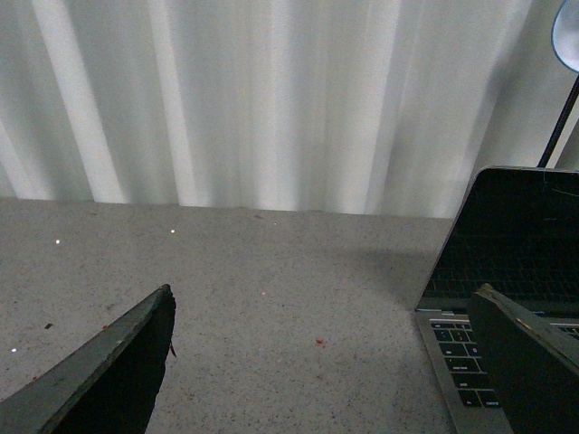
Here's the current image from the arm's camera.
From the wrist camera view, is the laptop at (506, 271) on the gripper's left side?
nope
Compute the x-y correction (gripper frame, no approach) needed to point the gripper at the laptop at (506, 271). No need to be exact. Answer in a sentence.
It's 9 in to the right and 7 in down in the gripper's frame.
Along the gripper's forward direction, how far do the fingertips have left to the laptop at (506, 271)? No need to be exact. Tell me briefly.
Still 9 in.
